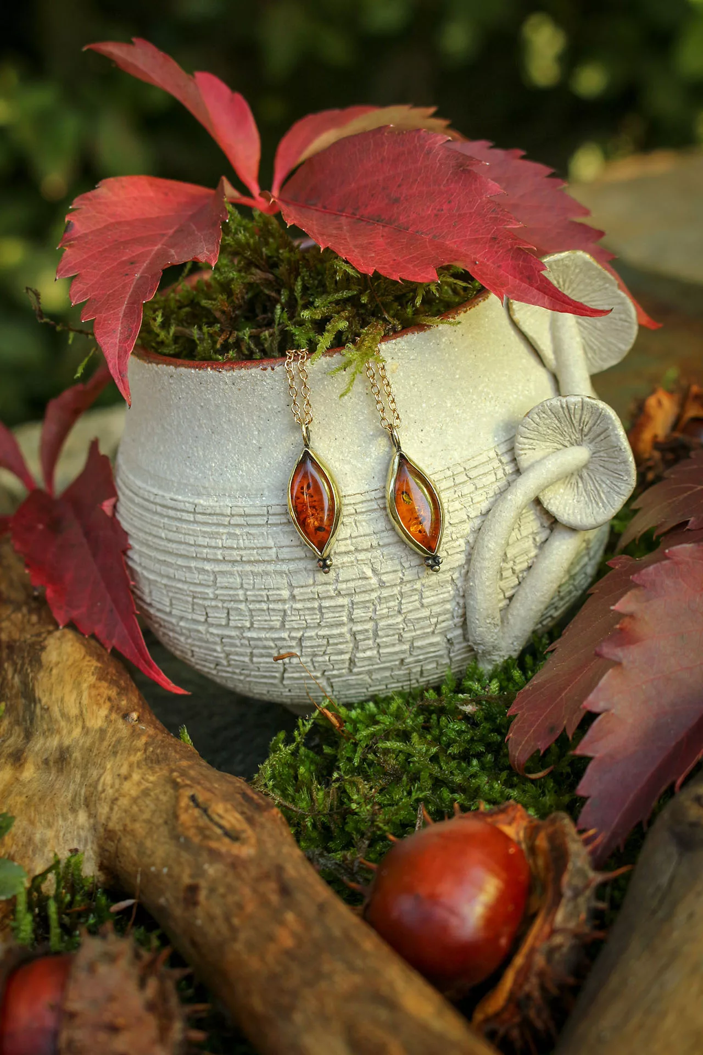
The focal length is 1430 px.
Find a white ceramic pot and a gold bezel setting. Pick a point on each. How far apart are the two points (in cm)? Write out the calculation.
White ceramic pot: at (252, 538), depth ≈ 29.1 cm
Gold bezel setting: at (338, 510), depth ≈ 28.2 cm
Offset across the image ≈ 1.8 cm
Depth offset = 29.1 - 28.2 = 0.9 cm
Total distance = sqrt(offset across the image^2 + depth offset^2) = sqrt(1.8^2 + 0.9^2) = 2.0 cm
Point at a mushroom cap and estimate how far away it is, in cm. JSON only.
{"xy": [600, 468], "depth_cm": 29.4}
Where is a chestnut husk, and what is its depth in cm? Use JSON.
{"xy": [543, 926], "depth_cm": 23.6}
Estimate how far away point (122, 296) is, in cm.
27.7
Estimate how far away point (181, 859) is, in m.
0.26
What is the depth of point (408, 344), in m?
0.29
